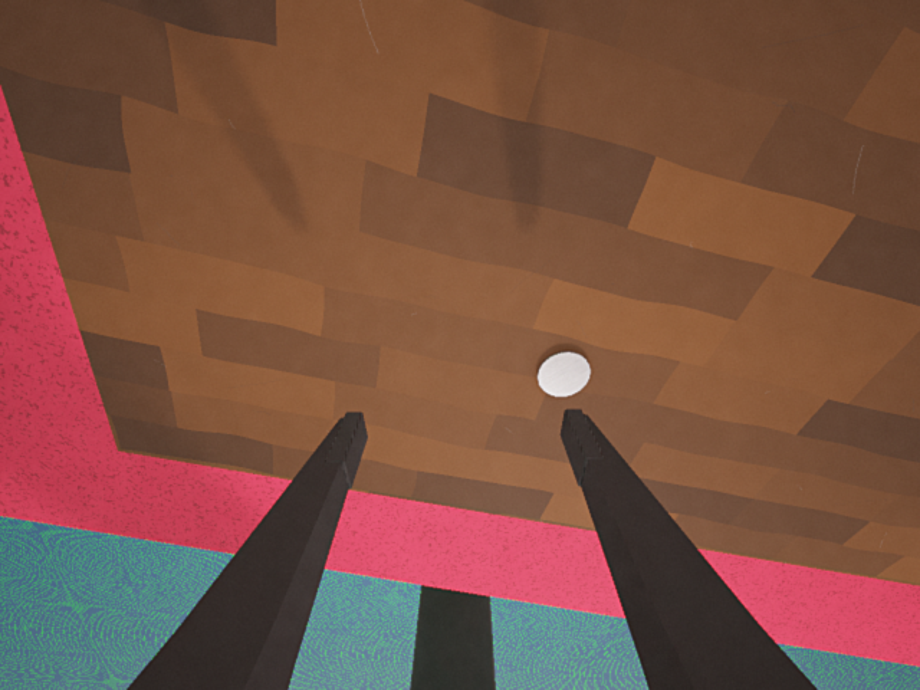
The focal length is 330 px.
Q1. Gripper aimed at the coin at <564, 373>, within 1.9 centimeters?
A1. no

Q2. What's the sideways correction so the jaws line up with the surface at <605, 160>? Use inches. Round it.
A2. right 2 inches

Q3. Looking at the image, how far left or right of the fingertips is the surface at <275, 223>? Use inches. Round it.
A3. left 3 inches

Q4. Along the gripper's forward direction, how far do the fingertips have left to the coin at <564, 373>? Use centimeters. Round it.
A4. 3 centimeters

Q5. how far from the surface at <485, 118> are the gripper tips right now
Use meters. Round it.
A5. 0.10 meters

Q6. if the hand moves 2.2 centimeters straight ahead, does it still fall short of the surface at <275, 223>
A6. yes

